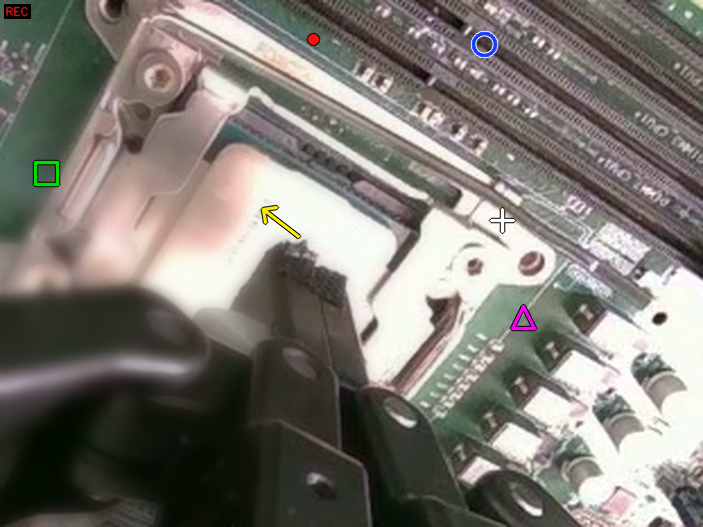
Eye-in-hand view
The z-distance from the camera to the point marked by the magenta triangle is nineteen centimetres.
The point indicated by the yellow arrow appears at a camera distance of seventeen centimetres.
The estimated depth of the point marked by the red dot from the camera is sixteen centimetres.
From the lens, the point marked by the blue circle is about seventeen centimetres away.
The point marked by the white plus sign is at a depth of eighteen centimetres.
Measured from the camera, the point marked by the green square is seventeen centimetres away.
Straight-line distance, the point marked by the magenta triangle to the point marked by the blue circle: six centimetres.
